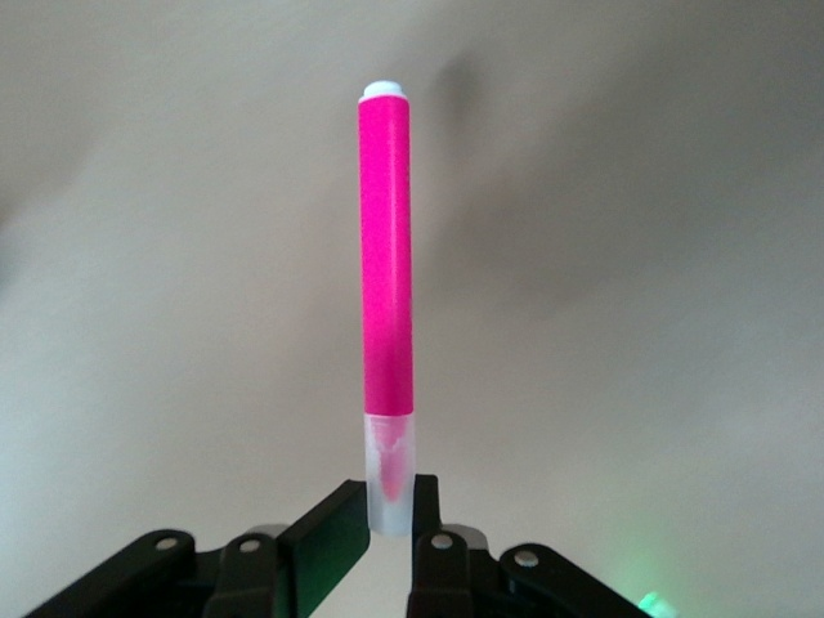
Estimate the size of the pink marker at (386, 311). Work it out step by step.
Real span ≈ 12.8 cm
Edges: (383, 81), (390, 534)
Span in pixels = √((390 − 383)² + (534 − 81)²) = 453 px
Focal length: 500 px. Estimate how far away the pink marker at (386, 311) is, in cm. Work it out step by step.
Depth = focal length × real span / span in pixels = 500 × 12.8 / 453 = 14.1 cm
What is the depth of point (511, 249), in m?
0.230
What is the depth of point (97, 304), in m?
0.267
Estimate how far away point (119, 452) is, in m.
0.339
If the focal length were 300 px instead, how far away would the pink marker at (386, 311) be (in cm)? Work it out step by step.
Depth = focal length × real span / span in pixels = 300 × 12.8 / 453 = 8.5 cm
